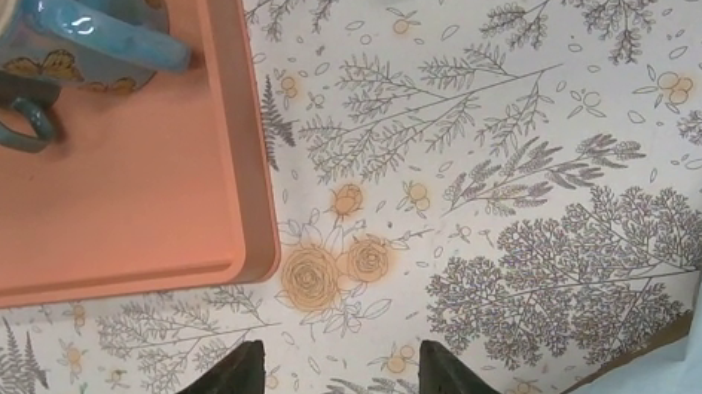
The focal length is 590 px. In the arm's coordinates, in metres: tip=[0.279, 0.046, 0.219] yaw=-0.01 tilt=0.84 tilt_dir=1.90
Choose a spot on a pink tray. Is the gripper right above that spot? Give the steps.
Pink tray: pixel (152, 198)
Spot straight below the gripper: (469, 281)
Offset right in the image ≈ -0.211 m
Offset up in the image ≈ 0.051 m
Image right, in the arm's axes = (cos(yaw), sin(yaw)) = (cos(-0.01), sin(-0.01)) = (1.000, -0.010)
Image up, in the arm's axes = (-sin(yaw), cos(yaw)) = (0.010, 1.000)
Move = offset right * image right + offset up * image up = -0.211 * (1.000, -0.010) + 0.051 * (0.010, 1.000) = (-0.210, 0.053) m
New position = tip + move = (0.279, 0.046) + (-0.210, 0.053) = (0.069, 0.099) m
Distance to move = sqrt((-0.210)^2 + 0.053^2) = 0.217 m
Lined up (within 0.02 m)? 0.217 >= 0.02, so no
